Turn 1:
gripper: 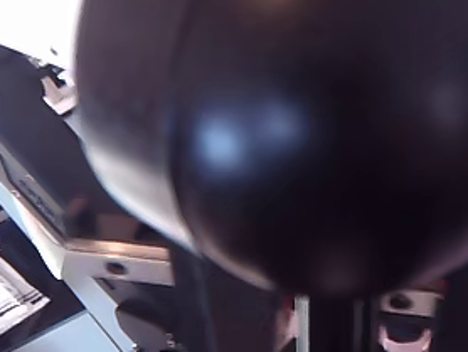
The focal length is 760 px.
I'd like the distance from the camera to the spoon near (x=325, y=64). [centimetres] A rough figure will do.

The estimated depth of the spoon near (x=325, y=64) from the camera is 7 centimetres.

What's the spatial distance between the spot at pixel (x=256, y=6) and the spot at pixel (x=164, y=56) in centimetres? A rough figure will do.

The Euclidean distance from the spot at pixel (x=256, y=6) to the spot at pixel (x=164, y=56) measures 1 centimetre.

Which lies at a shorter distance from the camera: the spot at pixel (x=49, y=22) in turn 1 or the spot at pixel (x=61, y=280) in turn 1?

Of the spot at pixel (x=49, y=22) in turn 1 and the spot at pixel (x=61, y=280) in turn 1, the lower depth value goes to the spot at pixel (x=49, y=22) in turn 1.

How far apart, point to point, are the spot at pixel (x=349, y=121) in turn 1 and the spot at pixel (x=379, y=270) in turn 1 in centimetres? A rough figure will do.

The estimated distance from the spot at pixel (x=379, y=270) in turn 1 to the spot at pixel (x=349, y=121) in turn 1 is 2 centimetres.

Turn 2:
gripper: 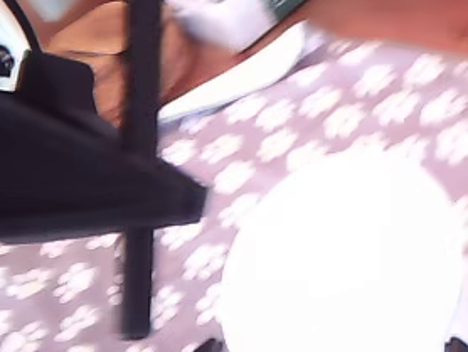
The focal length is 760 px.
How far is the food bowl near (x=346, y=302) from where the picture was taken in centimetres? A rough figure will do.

The food bowl near (x=346, y=302) is at a depth of 40 centimetres.

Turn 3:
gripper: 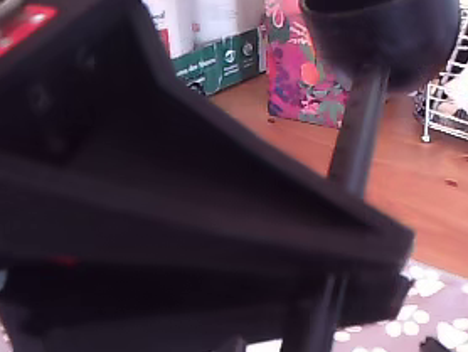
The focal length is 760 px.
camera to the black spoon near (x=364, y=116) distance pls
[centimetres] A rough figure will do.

The camera is separated from the black spoon near (x=364, y=116) by 19 centimetres.

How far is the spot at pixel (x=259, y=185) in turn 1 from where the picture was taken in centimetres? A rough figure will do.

The camera depth at the spot at pixel (x=259, y=185) in turn 1 is 7 centimetres.

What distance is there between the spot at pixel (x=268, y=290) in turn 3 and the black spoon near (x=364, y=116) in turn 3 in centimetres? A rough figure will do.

Going straight from the spot at pixel (x=268, y=290) in turn 3 to the black spoon near (x=364, y=116) in turn 3 covers 6 centimetres.

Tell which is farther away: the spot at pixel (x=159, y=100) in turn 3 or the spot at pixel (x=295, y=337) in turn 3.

Ranking the spot at pixel (x=159, y=100) in turn 3 and the spot at pixel (x=295, y=337) in turn 3 by depth, the farther comes out as the spot at pixel (x=159, y=100) in turn 3.

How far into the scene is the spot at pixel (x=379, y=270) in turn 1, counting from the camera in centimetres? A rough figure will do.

From where the picture was taken, the spot at pixel (x=379, y=270) in turn 1 is about 8 centimetres away.

